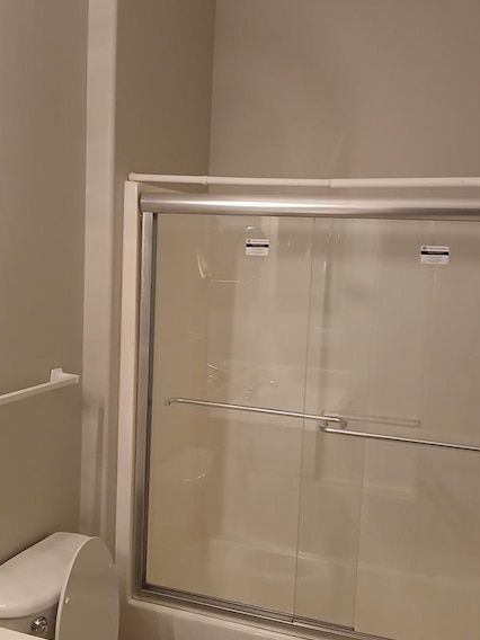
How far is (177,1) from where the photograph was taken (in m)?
2.62

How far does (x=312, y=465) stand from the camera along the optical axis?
8.85ft

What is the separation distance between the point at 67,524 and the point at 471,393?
4.63 feet

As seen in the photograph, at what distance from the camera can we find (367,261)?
2533mm

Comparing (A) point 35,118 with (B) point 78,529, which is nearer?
(A) point 35,118

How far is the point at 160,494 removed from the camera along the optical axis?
2.62 metres

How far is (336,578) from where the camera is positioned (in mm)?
2592

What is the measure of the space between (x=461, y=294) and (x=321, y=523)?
926 mm

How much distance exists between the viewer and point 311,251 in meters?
2.55

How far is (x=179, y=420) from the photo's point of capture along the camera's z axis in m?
2.67

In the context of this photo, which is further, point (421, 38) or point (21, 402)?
point (421, 38)

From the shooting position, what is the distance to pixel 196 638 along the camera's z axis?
2439 millimetres

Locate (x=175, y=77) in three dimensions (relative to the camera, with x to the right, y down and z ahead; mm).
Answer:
(-224, -838, 2644)

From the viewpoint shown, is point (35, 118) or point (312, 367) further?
point (312, 367)

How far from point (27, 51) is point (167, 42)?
2.33 feet

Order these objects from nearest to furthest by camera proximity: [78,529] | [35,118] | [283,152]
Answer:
1. [35,118]
2. [78,529]
3. [283,152]

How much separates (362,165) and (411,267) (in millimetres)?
520

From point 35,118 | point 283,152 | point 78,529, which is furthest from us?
point 283,152

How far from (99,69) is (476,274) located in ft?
4.42

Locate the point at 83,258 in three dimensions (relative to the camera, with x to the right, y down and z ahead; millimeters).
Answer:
(-478, -188, 2326)

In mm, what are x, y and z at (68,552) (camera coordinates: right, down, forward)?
(-470, 636, 2058)

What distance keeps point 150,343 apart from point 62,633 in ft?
3.13

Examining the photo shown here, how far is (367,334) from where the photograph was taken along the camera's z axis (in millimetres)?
2616
